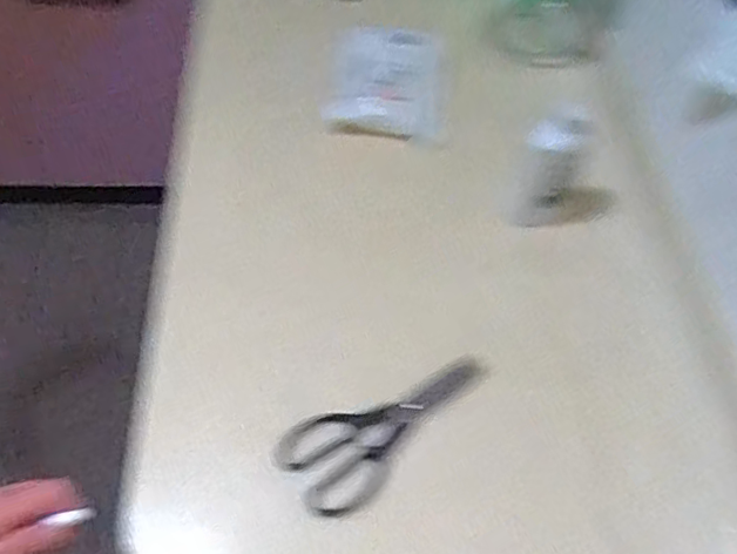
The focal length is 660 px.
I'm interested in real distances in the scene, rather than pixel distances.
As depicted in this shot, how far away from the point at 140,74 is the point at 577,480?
46.86 inches

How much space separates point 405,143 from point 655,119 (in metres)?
0.270

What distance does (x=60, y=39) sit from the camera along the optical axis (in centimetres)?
128.3

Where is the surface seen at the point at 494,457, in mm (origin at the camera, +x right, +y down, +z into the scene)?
(111, 158, 578)

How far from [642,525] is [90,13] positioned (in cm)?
121.0

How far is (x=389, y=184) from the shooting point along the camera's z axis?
74.9 cm

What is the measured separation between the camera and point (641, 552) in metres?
0.557

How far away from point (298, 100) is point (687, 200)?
461 mm

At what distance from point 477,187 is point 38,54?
3.504ft

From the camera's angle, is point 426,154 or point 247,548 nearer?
point 247,548

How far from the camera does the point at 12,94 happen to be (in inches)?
56.52

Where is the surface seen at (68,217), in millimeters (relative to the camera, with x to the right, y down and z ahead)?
(-755, -149, 1660)

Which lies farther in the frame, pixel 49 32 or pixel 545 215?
pixel 49 32

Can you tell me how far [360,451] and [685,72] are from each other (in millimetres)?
498

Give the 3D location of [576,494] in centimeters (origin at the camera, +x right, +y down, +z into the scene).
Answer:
(18.2, 19.0, 57.5)

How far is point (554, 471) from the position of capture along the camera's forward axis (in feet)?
1.901

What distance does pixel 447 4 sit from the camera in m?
0.920

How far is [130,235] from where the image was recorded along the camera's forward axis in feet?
5.765

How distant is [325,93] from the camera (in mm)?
803

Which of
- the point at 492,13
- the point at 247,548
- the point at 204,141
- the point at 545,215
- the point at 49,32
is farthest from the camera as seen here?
the point at 49,32

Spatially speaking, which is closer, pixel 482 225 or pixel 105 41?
pixel 482 225

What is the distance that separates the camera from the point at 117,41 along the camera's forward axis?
4.232ft

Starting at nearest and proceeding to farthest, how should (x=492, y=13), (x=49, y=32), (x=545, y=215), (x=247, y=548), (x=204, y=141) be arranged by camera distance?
(x=247, y=548), (x=545, y=215), (x=204, y=141), (x=492, y=13), (x=49, y=32)
